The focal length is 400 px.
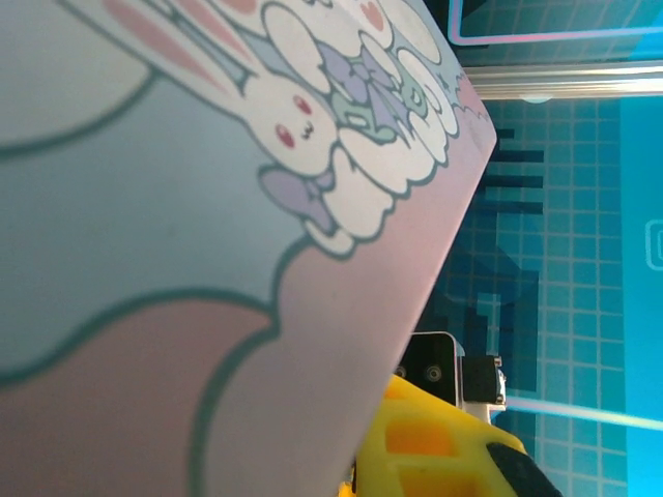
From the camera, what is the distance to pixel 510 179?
0.649 meters

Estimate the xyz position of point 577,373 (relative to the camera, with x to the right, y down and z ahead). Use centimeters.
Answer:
(34.8, 17.7, 56.5)

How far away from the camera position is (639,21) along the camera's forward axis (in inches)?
21.28

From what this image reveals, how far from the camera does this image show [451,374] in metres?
0.199

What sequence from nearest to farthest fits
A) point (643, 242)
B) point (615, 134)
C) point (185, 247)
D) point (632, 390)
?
point (185, 247)
point (632, 390)
point (643, 242)
point (615, 134)

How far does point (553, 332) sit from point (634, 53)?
0.432m

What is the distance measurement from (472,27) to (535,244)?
0.338m

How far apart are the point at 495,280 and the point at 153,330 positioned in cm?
64.2

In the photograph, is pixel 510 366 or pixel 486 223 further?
pixel 486 223

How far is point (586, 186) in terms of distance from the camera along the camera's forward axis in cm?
61.9

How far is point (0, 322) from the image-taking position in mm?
34

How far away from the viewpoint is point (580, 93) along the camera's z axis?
2.104 feet

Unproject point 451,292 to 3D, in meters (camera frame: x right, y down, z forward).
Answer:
(0.188, 0.070, 0.633)

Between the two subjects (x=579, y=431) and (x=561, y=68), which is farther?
(x=561, y=68)

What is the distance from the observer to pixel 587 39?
580mm

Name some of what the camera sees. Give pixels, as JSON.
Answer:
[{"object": "box lid", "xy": [207, 207]}]

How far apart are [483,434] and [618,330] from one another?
63.6cm

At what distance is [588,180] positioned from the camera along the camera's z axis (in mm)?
620
